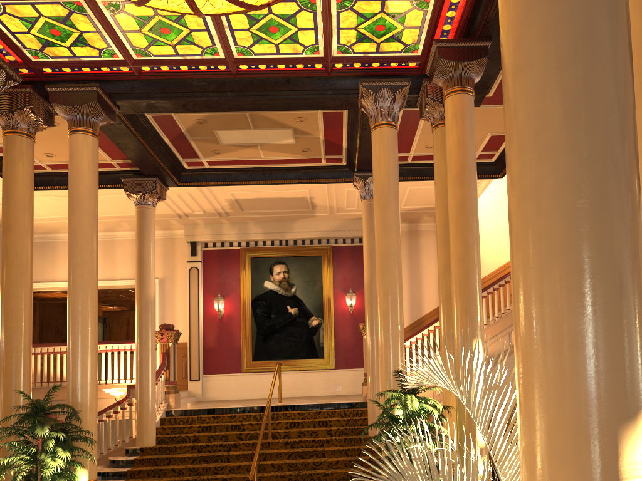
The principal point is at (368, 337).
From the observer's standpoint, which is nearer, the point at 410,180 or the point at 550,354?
the point at 550,354

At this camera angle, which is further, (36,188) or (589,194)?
(36,188)

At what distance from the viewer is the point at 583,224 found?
54.2 inches

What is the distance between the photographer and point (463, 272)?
20.5ft

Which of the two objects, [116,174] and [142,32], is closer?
[142,32]

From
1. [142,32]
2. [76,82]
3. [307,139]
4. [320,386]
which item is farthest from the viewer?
[320,386]

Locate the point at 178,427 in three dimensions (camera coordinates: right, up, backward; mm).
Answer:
(-3523, -1721, -10420)

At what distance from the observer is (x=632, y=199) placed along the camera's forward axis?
141 centimetres

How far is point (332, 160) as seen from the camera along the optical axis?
1045 centimetres

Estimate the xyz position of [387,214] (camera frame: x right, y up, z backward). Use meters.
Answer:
(0.29, 1.60, -7.08)

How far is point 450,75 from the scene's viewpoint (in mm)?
6403

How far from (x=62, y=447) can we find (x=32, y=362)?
6.21 m

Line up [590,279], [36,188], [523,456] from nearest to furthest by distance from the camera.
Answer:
[590,279]
[523,456]
[36,188]

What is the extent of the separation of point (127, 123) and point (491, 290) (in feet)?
24.7

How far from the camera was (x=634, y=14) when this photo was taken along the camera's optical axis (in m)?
2.42

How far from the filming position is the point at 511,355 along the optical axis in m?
11.7

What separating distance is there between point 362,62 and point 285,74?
3.47ft

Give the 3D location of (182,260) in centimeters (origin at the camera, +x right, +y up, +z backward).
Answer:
(-512, 217, -1527)

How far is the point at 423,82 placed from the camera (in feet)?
23.3

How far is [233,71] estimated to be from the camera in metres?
7.14

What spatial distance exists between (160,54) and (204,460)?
20.8 feet

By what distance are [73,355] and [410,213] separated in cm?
980

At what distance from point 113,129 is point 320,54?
11.3ft
